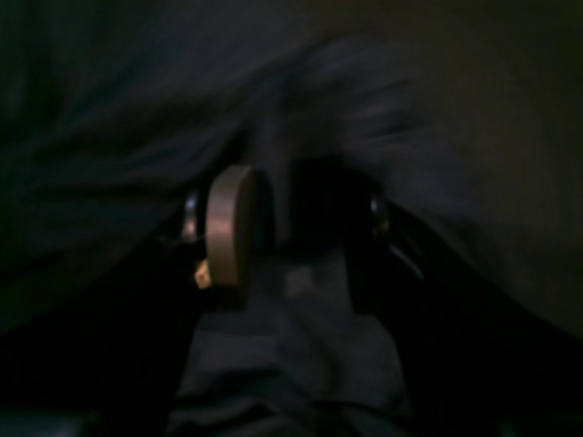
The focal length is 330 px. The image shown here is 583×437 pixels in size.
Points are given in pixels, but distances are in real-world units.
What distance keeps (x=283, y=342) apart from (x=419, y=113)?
136 millimetres

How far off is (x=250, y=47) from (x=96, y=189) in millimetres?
95

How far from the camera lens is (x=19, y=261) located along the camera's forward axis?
0.168 m

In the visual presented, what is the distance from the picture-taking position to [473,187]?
0.158 metres

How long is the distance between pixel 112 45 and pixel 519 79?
172mm

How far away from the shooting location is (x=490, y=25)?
135 millimetres

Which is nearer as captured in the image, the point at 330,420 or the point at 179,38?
the point at 179,38

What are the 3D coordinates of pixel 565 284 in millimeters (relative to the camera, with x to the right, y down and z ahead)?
(146, 36, 175)

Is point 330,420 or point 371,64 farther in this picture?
point 330,420

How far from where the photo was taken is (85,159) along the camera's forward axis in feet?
0.497

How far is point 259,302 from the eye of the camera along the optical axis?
0.578 feet

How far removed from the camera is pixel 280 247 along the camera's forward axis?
0.544 ft

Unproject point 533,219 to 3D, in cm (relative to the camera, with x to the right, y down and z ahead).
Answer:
(12.0, 0.0, 16.3)

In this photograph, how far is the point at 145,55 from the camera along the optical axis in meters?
0.138

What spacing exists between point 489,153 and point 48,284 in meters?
0.227

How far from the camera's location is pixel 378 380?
0.625ft

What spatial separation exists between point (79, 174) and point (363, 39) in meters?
0.139

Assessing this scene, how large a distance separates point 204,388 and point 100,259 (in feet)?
0.305

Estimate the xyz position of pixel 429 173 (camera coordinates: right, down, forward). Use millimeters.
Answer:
(64, -21, 155)

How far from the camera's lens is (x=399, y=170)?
154 mm
